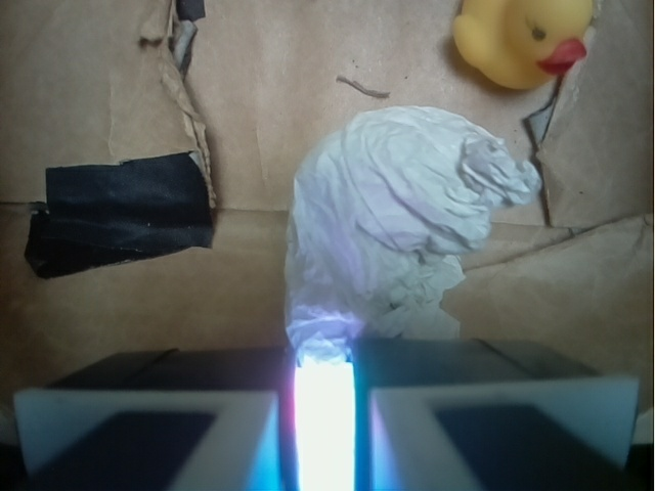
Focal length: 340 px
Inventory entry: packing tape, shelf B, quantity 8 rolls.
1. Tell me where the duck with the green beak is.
The duck is at the top right, but its beak is red, not green.
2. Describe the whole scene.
A crumpled white paper or tissue lies on worn, torn brown cardboard, with a yellow toy duck near the top right and a piece of black tape or fabric on the left. Two gripper jaws reach in from the bottom edge, with a bright bluish-white glow between them.
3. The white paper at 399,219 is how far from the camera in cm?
7.4
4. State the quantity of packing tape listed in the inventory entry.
The entry lists 8 rolls of packing tape.
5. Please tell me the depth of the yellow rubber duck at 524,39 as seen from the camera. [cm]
6.9
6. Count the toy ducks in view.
There is one toy duck in view.
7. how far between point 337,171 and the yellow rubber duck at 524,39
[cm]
5.1
